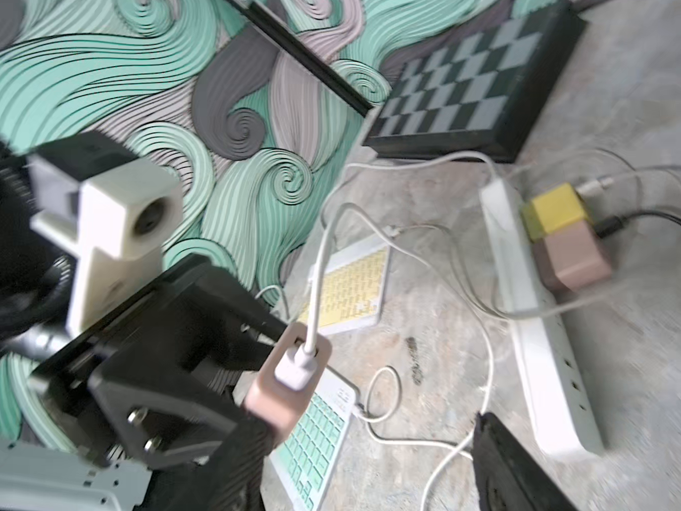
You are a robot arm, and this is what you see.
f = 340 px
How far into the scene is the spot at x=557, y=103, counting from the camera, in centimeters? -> 34.8 cm
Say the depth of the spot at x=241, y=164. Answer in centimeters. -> 79.1 cm
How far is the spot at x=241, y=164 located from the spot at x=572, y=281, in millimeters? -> 708 mm
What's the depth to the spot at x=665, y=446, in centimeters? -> 18.7 cm
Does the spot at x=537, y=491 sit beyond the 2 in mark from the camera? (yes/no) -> yes
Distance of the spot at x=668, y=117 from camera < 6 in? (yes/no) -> no
